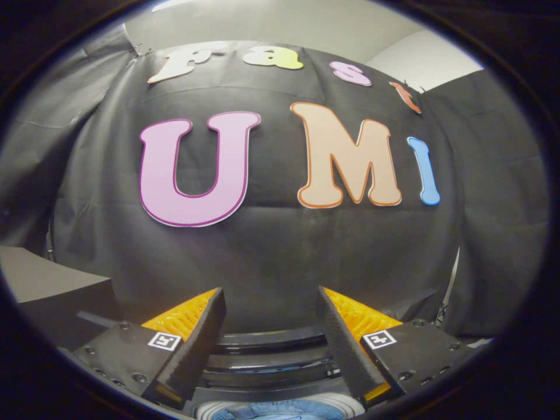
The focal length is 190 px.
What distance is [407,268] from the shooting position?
0.454 m

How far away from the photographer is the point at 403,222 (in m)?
0.469

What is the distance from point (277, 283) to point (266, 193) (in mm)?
223

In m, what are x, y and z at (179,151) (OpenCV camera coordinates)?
(-0.236, -0.161, 0.392)

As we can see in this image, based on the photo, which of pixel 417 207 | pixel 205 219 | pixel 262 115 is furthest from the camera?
pixel 417 207

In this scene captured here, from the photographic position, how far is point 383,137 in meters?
0.497

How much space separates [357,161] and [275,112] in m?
0.257

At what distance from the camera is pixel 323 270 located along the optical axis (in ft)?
1.334

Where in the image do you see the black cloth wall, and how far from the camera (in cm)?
[270, 262], 39.0 cm

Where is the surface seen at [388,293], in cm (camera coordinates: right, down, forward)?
(31.1, 26.6, 43.1)

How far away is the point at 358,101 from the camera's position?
0.516m

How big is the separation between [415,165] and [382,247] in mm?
357

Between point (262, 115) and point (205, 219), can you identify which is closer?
point (205, 219)

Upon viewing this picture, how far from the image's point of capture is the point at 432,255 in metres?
0.484

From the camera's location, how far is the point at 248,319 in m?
0.361

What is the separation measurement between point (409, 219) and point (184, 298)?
2.124 feet

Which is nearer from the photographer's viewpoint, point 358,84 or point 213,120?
point 213,120

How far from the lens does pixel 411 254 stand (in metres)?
0.463
